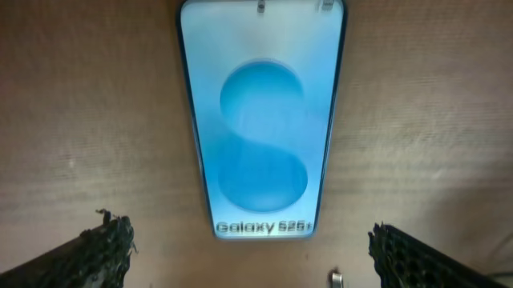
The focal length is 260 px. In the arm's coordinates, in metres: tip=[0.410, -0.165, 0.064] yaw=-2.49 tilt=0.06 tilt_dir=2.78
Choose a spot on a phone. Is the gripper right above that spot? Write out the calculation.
Phone: at (260, 45)
Where the gripper would land: (251, 149)
Error right in the picture: about 0.004 m
Error up in the picture: about 0.058 m
Picture right, in the arm's axes = (cos(yaw), sin(yaw)) = (cos(-2.49), sin(-2.49)) = (-0.795, -0.606)
Picture up, in the arm's axes = (-sin(yaw), cos(yaw)) = (0.606, -0.795)
Move = error right * picture right + error up * picture up = 0.004 * (-0.795, -0.606) + 0.058 * (0.606, -0.795) = (0.032, -0.049) m
New position = tip + move = (0.410, -0.165) + (0.032, -0.049) = (0.442, -0.214) m
Distance to move = sqrt(0.032^2 + (-0.049)^2) = 0.059 m
Lined up (within 0.02 m)? 0.059 >= 0.02, so no
